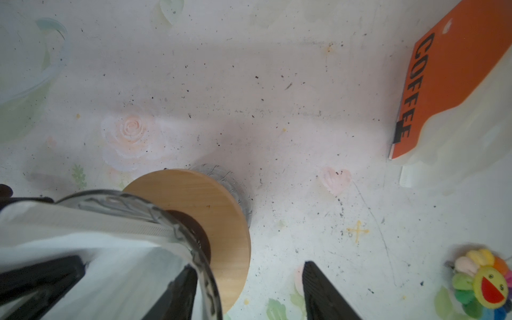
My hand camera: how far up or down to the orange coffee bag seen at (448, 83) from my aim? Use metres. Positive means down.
-0.081
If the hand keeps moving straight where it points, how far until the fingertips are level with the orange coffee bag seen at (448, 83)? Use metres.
0.094
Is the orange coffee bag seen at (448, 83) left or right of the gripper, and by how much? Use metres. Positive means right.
0.160
